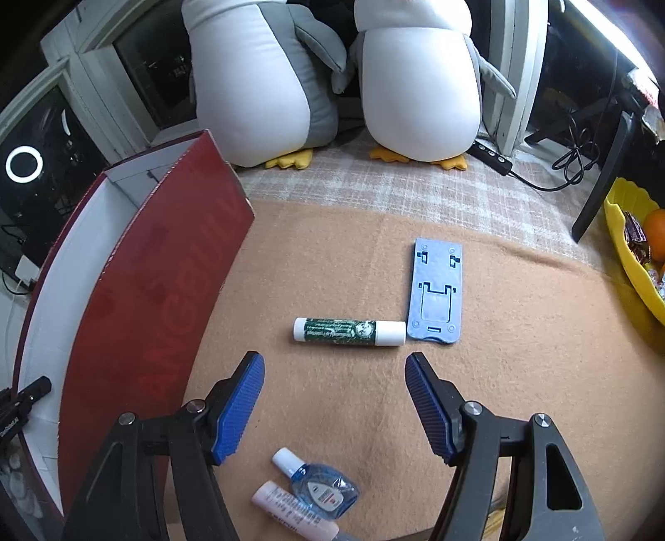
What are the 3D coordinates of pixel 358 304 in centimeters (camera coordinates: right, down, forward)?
(1.7, 1.1, 17.8)

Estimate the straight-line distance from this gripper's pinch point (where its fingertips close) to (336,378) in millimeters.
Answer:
35

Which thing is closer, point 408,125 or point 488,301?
point 488,301

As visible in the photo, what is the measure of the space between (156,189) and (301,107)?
0.552 ft

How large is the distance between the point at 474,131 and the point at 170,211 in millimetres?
267

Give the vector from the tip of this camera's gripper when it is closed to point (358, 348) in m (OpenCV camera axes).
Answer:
(0.015, 0.002, 0.035)

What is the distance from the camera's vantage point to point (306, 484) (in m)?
0.116

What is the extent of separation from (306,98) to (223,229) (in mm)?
154

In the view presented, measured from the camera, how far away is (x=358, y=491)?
11.7cm

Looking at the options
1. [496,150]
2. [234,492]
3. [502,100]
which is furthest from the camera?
[496,150]

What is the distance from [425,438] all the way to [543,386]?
3.73 inches

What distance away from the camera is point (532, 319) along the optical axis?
0.150 metres

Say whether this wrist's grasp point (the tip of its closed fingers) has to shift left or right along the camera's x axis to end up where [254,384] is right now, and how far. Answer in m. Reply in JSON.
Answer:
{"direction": "left", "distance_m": 0.034}

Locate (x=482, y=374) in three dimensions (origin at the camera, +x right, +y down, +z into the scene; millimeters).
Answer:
(98, 56, 142)

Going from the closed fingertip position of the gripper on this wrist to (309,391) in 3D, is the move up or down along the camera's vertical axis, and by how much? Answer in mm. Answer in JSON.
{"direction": "down", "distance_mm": 30}

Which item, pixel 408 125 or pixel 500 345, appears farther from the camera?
pixel 408 125

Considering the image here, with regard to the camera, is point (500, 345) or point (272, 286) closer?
point (500, 345)

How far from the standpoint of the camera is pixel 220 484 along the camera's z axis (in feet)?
0.426

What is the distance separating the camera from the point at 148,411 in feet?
0.412

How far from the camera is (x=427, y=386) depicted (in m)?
0.087

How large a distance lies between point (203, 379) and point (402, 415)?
14.3 centimetres

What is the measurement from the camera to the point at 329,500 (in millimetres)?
108

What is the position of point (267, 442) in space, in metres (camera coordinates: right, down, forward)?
(-0.043, 0.101, 0.143)

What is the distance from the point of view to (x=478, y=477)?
0.043 metres

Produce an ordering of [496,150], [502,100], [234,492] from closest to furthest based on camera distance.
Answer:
1. [234,492]
2. [502,100]
3. [496,150]

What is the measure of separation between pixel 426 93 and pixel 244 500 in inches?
13.44

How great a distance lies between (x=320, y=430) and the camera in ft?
0.470
